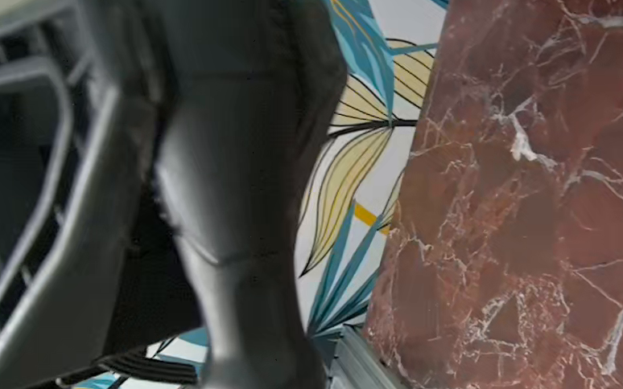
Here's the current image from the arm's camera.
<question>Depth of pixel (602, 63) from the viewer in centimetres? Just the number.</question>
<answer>38.1</answer>
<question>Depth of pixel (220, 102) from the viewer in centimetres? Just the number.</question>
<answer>8.1</answer>
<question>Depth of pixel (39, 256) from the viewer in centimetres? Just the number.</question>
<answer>10.1</answer>
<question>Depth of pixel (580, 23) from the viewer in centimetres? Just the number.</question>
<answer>41.8</answer>
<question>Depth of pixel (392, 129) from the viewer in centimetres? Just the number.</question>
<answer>72.6</answer>
